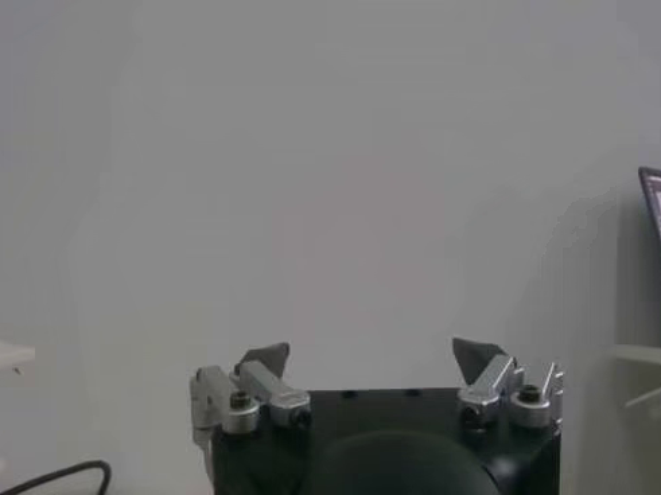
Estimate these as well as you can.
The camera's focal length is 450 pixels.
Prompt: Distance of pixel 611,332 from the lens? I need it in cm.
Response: 59.5

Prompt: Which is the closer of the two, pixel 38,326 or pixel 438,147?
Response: pixel 38,326

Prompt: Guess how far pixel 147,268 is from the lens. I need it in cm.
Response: 50.7

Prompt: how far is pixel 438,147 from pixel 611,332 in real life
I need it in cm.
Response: 35.9

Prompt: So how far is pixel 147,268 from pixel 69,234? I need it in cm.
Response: 8.7

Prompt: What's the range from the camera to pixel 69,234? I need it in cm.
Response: 49.7

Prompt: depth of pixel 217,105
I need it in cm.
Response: 53.3

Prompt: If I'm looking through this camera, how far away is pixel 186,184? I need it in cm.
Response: 52.1

